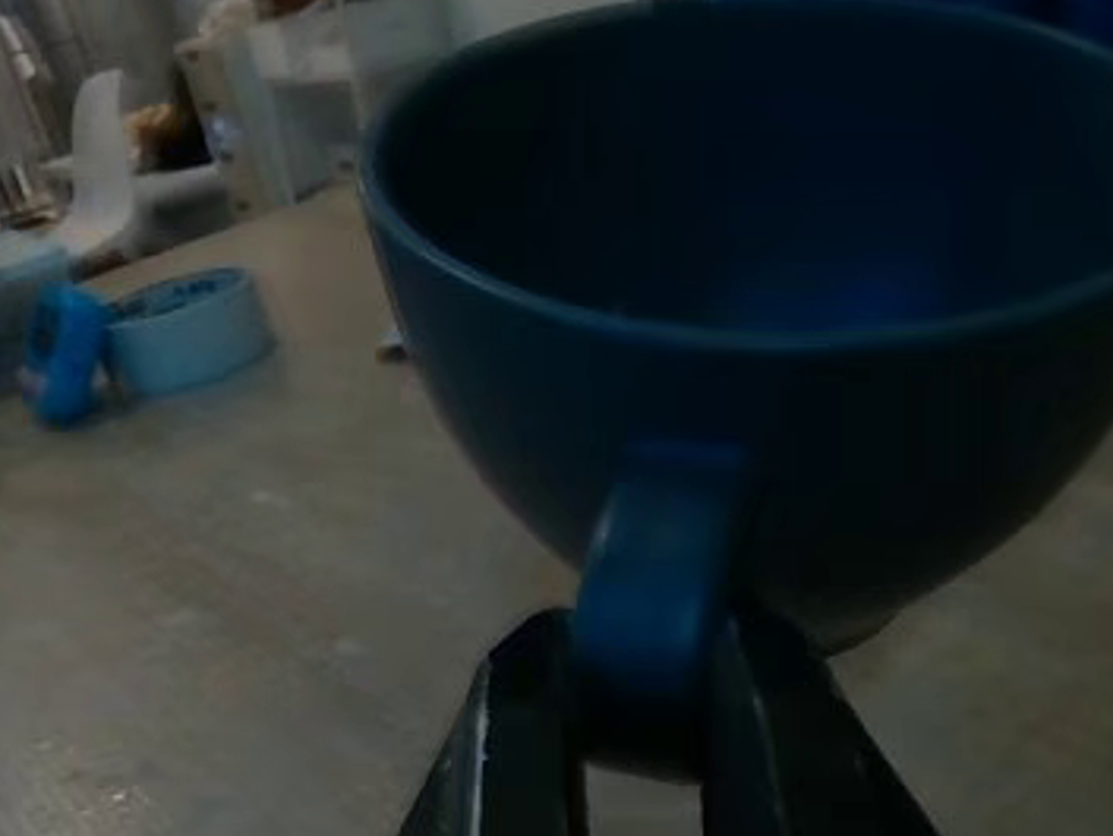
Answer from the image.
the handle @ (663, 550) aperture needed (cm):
1
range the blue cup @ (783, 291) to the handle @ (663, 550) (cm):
10
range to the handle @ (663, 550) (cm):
10
